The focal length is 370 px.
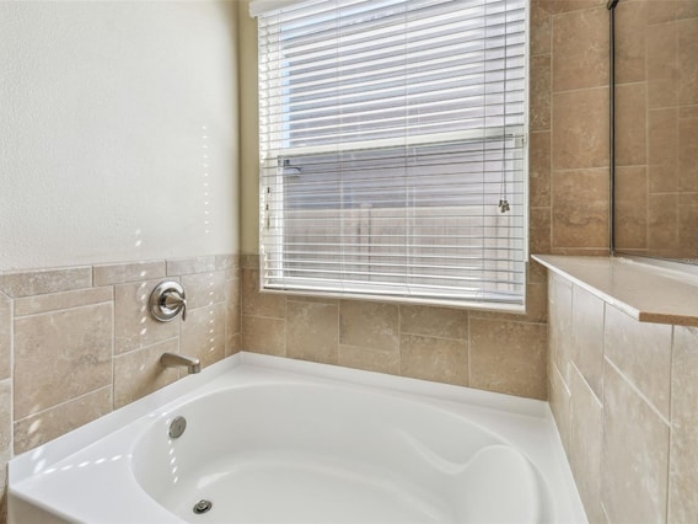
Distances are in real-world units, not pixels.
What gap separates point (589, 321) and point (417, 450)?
0.90 m

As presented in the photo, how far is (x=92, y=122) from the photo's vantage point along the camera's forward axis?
1.15 metres

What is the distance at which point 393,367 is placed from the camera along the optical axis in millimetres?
1630

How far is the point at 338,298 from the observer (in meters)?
1.70

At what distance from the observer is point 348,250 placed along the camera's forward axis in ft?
5.60

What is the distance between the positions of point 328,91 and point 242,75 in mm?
491

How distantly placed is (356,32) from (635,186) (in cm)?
122

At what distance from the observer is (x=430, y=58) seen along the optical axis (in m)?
1.52

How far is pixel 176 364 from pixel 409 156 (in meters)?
1.25

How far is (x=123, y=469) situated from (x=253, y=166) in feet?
4.42

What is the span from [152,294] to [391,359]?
3.28ft

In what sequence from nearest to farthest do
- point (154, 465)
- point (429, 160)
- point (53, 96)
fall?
point (53, 96), point (154, 465), point (429, 160)

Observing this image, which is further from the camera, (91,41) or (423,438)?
(423,438)

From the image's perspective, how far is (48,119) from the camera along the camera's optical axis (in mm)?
1030

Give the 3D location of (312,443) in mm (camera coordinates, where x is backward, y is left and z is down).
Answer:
(-1608, 160, 784)

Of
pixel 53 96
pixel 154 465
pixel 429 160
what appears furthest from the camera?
pixel 429 160

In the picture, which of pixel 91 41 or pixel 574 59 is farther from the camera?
pixel 574 59

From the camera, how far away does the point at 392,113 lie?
1.59m

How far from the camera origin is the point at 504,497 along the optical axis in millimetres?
1050

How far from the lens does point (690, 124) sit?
2.82 feet

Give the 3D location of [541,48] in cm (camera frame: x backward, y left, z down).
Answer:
(-139, -70, -77)

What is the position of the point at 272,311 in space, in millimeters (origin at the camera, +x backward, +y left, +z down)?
(-1838, 385, 247)

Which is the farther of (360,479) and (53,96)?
(360,479)
